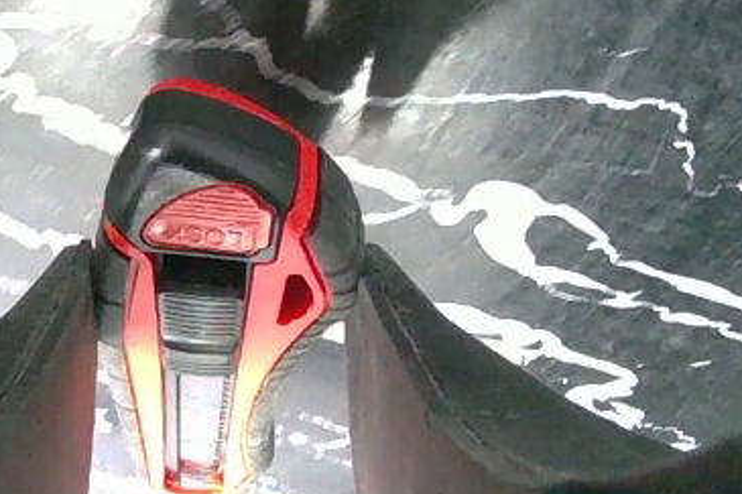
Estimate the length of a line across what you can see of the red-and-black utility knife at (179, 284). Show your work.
Physical span ~ 3.4 cm
Edges: (97, 249), (310, 341)
Span in pixels = sqrt((310 - 97)**2 + (341 - 249)**2) = 232 px
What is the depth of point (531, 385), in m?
0.089
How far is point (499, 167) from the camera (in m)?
0.155
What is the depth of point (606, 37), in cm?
13.2
